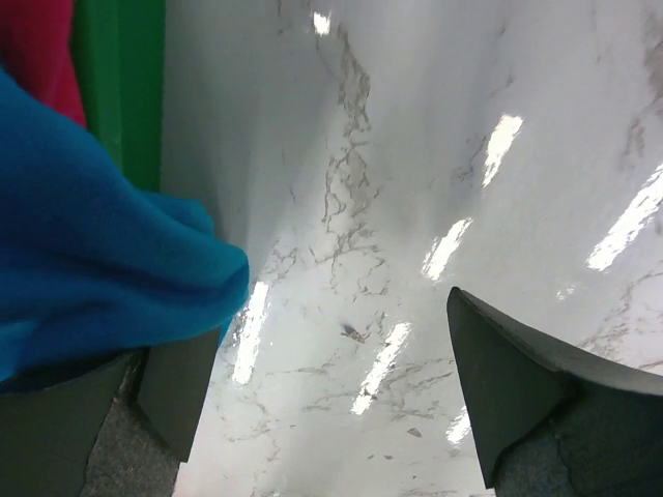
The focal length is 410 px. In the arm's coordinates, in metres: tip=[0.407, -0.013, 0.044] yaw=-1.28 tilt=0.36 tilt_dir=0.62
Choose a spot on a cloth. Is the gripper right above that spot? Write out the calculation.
Cloth: pixel (139, 280)
Where the gripper would land: (342, 256)
Offset right in the image ≈ -0.041 m
Offset up in the image ≈ 0.036 m, after correcting for the viewing angle (in raw pixels, the point is below the landing spot)
Image right, in the arm's axes = (cos(yaw), sin(yaw)) = (cos(-1.28), sin(-1.28)) = (0.287, -0.958)
Image up, in the arm's axes = (-sin(yaw), cos(yaw)) = (0.958, 0.287)
Move = offset right · image right + offset up · image up = -0.041 · (0.287, -0.958) + 0.036 · (0.958, 0.287) = (0.023, 0.050) m
Target = tip + move = (0.407, -0.013) + (0.023, 0.050) = (0.430, 0.037) m
Distance to move = √(0.023² + 0.050²) = 0.055 m
Lined up (within 0.02 m)? 0.055 ≥ 0.02, so no
